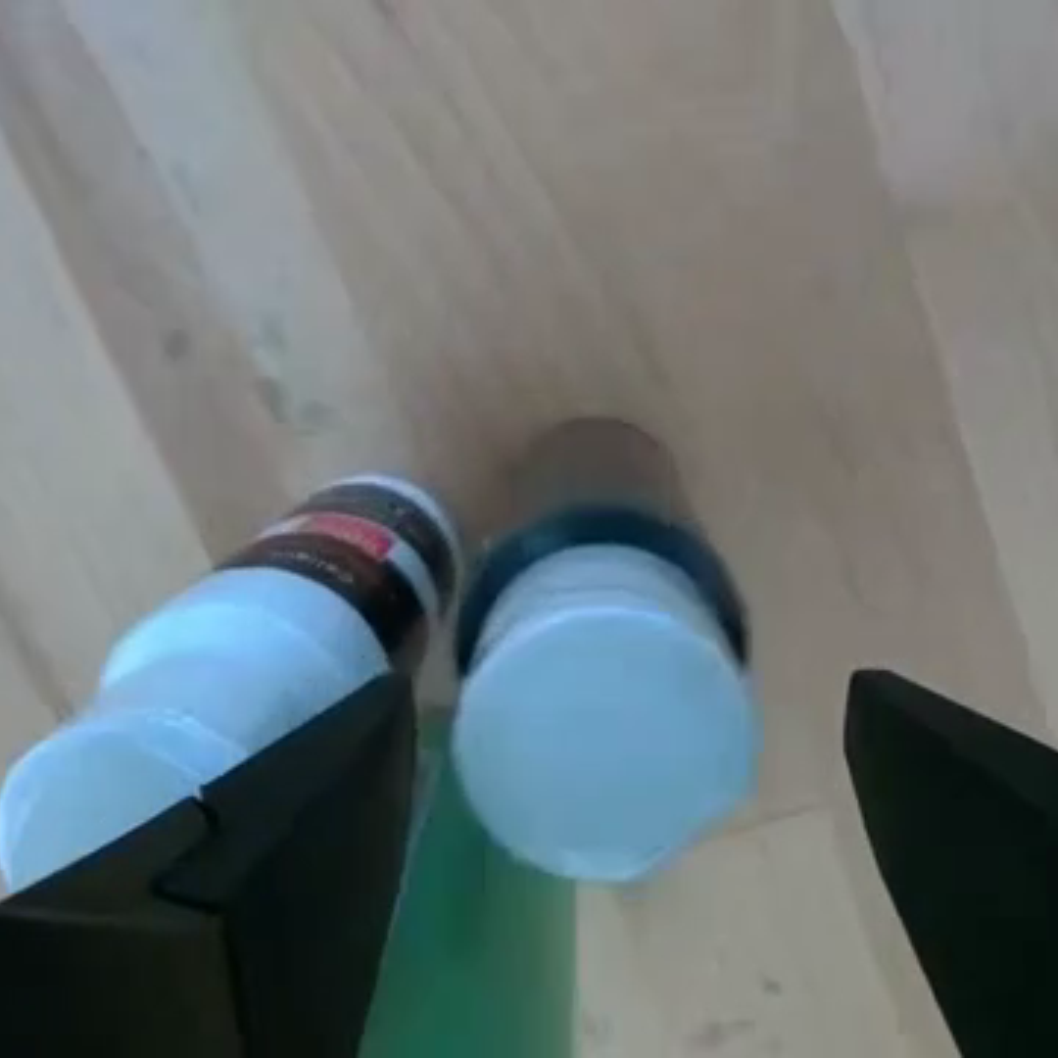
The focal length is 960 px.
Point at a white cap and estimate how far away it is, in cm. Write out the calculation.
Position in the image: (603, 739)
Edges: (464, 785), (727, 646)
Apparent size = sqrt((727 - 464)^2 + (785 - 646)^2) = 297 px
Actual size: about 2.7 cm
Distance = focal length * actual size / apparent size = 960 * 2.7 / 297 = 8.7 cm
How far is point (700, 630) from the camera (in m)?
0.085
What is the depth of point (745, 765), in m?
0.085
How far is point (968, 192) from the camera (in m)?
0.162
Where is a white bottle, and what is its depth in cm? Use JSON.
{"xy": [315, 612], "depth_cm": 11.2}
